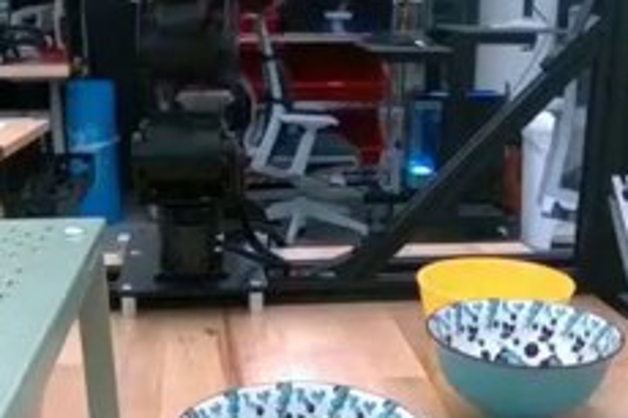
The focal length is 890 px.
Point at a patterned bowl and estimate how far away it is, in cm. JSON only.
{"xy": [492, 367], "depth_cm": 50.0}
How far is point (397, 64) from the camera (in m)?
3.597
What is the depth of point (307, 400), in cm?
44.9
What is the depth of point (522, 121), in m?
0.760
